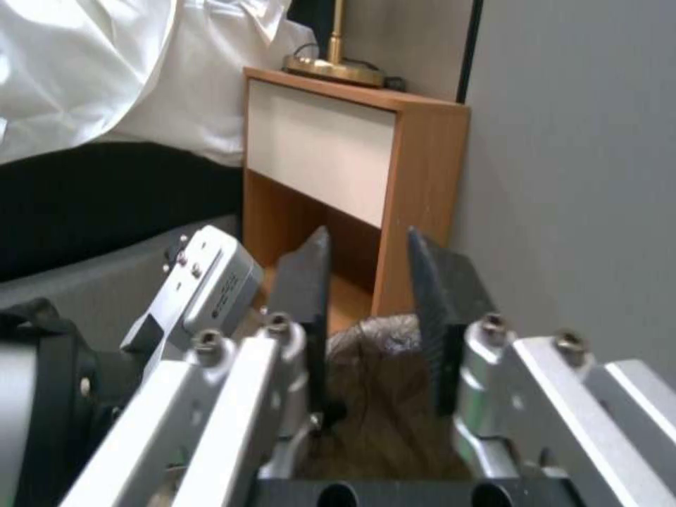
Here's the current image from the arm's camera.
farther item, the spot at pixel 482,22 vs the spot at pixel 44,93 = spot at pixel 482,22
farther item, the spot at pixel 529,258 vs the spot at pixel 368,55 = spot at pixel 368,55
farther item, the spot at pixel 529,332 vs the spot at pixel 394,419 = spot at pixel 529,332
camera range to the spot at pixel 198,195 (millimeters) = 698
point-to-point distance the spot at pixel 529,332–the spot at pixel 368,55 (millimeters) = 619
